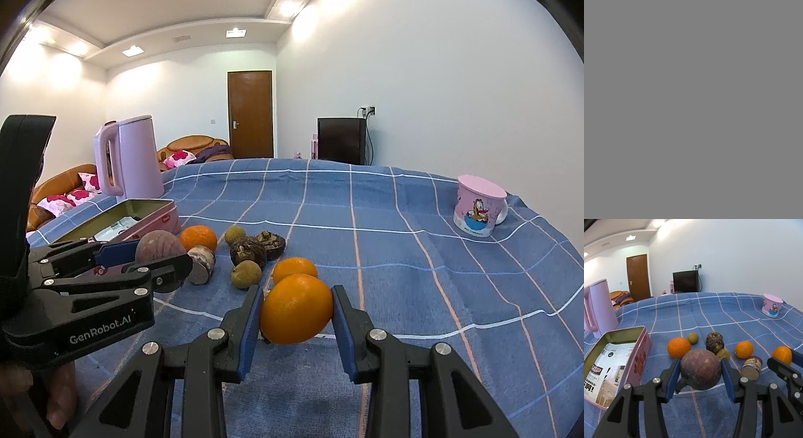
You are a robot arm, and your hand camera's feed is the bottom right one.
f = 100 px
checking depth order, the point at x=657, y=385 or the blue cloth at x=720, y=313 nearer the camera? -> The point at x=657, y=385
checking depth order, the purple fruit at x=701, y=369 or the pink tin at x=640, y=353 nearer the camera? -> The purple fruit
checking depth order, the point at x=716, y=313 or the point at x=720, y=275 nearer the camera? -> The point at x=716, y=313
